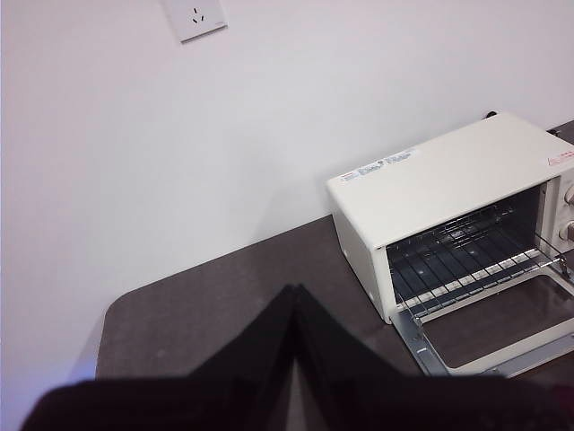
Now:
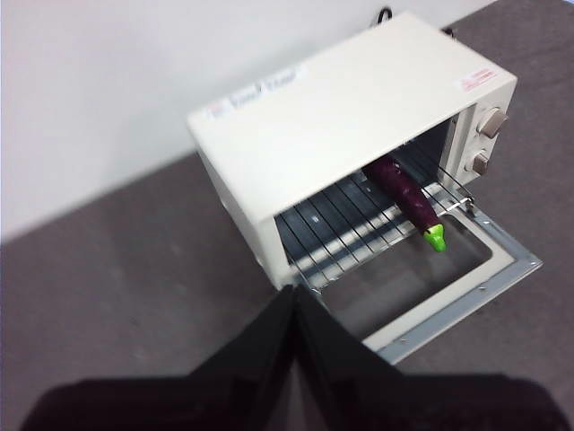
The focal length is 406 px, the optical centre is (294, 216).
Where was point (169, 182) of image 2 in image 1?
[302, 238]
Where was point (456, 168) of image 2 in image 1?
[551, 234]
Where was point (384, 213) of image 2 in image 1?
[485, 269]
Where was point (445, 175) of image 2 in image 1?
[541, 241]
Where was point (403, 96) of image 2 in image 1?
[497, 169]
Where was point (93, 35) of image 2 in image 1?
[269, 128]
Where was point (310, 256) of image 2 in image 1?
[418, 298]
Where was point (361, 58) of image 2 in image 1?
[464, 143]
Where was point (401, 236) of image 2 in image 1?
[500, 288]
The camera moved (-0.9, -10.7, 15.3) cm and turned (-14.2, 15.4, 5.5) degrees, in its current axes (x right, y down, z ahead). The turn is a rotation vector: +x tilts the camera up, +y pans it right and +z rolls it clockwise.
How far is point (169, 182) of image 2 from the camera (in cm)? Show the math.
Match in image 1: (302, 238)
Lens distortion: small
Without the rotation = (302, 238) rotated by (14.2, -15.4, -5.5) degrees = (187, 140)
Shift in y = 140 - 182 = -42 px
Pixels from centre = 140 - 216 = -76 px
Depth = (focal length * move down - pixels from centre * move ahead) / shift = (406 * (-10.7) - (-76) * 15.3) / (-42) = (-4344.2 - (-1162.8)) / (-42) = -3181.4 / (-42) = 75.7 cm
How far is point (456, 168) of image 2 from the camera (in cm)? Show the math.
Match in image 1: (551, 234)
Lens distortion: small
Without the rotation = (551, 234) rotated by (14.2, -15.4, -5.5) degrees = (418, 118)
Shift in y = 118 - 168 = -50 px
Pixels from centre = 118 - 216 = -98 px
Depth = (focal length * move down - pixels from centre * move ahead) / shift = (406 * (-10.7) - (-98) * 15.3) / (-50) = (-4344.2 - (-1499.4)) / (-50) = -2844.8 / (-50) = 56.9 cm
